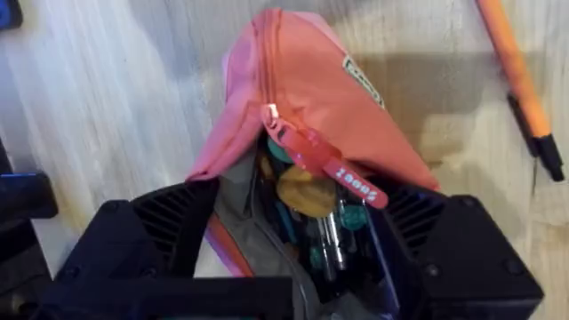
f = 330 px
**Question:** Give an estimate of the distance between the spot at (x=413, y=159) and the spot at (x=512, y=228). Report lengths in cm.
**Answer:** 11.5 cm

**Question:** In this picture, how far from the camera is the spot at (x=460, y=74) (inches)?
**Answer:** 8.3 in

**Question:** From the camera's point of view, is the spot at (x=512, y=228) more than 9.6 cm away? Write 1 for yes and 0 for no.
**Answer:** 1

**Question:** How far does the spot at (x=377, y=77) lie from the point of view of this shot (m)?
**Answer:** 0.223 m

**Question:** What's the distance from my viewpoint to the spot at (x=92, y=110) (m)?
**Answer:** 0.282 m

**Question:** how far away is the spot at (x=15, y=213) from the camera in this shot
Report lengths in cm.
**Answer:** 29.7 cm

